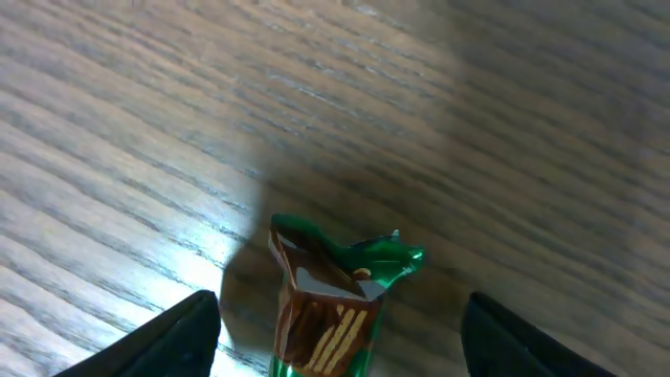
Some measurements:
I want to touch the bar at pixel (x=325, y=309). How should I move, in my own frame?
left: 2 mm, up: 13 mm, back: 12 mm
